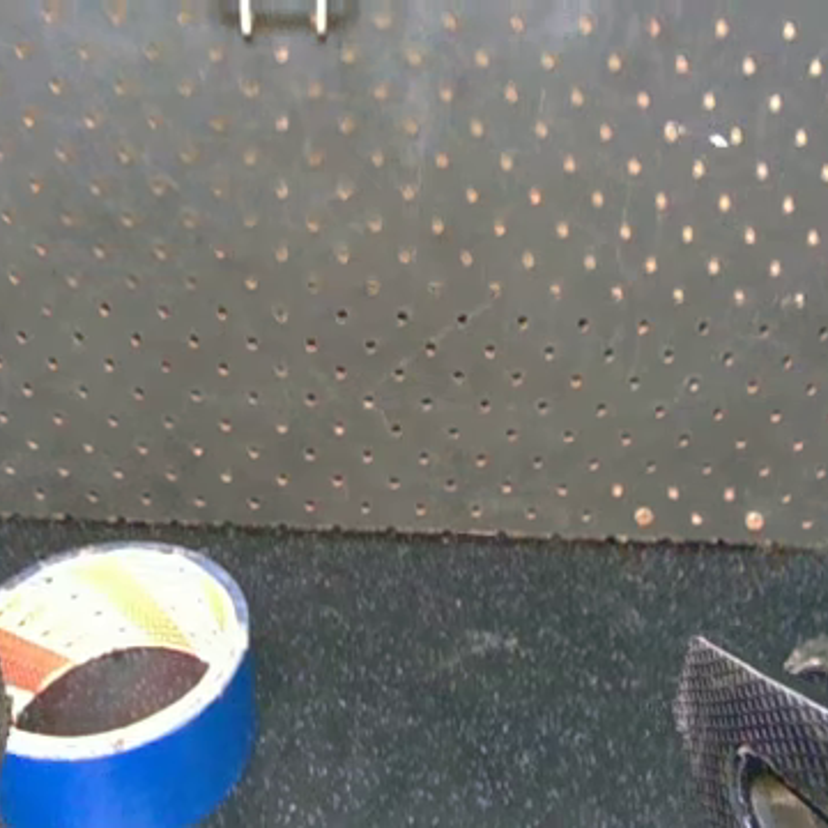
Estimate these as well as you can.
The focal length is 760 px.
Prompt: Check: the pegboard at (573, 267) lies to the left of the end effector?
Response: no

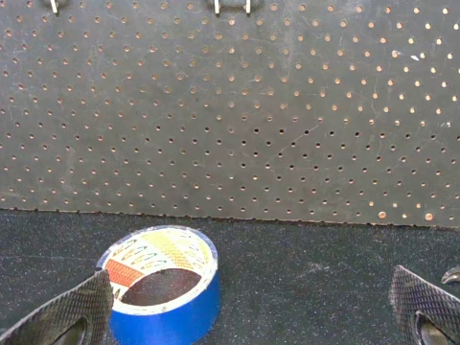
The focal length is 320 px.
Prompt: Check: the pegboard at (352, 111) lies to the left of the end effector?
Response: no

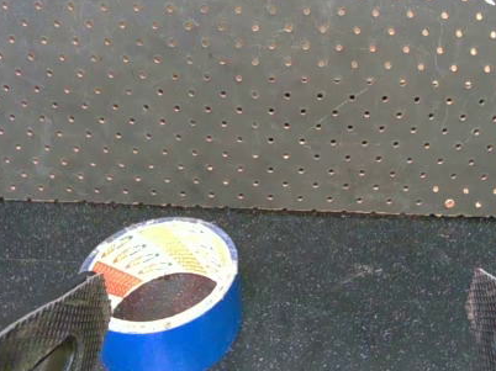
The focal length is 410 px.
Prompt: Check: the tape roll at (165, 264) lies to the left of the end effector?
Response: yes

